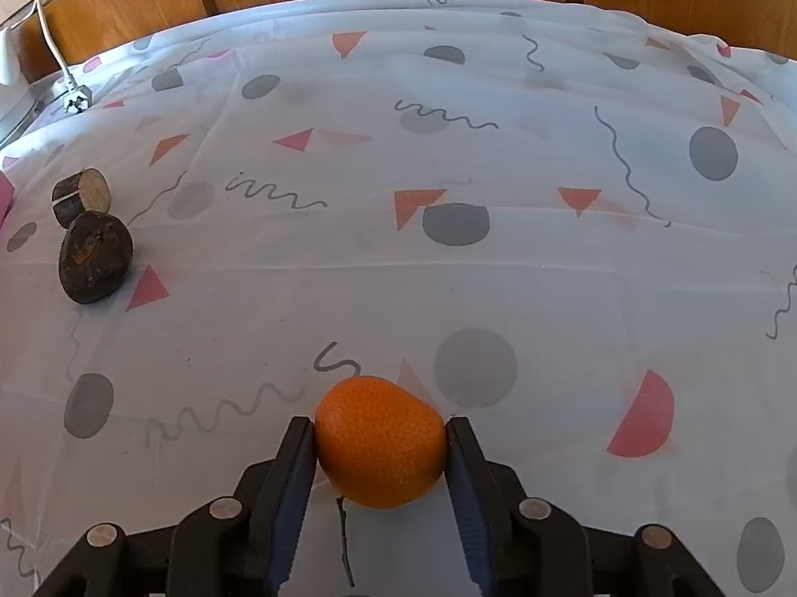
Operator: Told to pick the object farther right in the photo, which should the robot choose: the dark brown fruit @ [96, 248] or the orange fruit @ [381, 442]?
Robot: the orange fruit
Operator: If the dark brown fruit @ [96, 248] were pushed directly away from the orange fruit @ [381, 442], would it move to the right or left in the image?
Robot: left
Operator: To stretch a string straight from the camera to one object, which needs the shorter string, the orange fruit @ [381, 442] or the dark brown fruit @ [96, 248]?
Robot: the orange fruit
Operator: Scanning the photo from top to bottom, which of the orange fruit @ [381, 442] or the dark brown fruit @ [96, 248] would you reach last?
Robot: the orange fruit
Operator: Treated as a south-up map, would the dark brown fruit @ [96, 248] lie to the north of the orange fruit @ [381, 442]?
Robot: no
